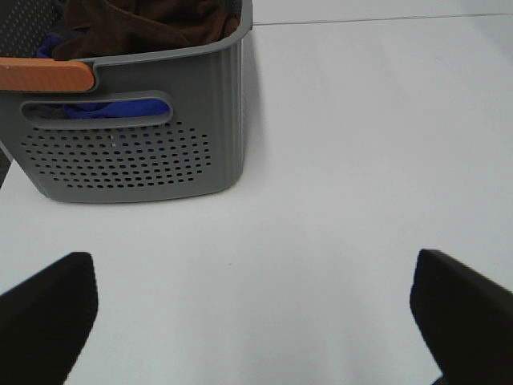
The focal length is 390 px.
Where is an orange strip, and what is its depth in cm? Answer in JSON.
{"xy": [44, 74], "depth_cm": 28.4}
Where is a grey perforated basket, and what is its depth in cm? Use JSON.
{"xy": [135, 156], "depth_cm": 37.3}
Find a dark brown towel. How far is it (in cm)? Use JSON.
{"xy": [147, 24], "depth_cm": 42.9}
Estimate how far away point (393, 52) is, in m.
0.63
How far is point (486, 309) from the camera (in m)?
0.09
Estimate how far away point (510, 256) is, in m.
0.39
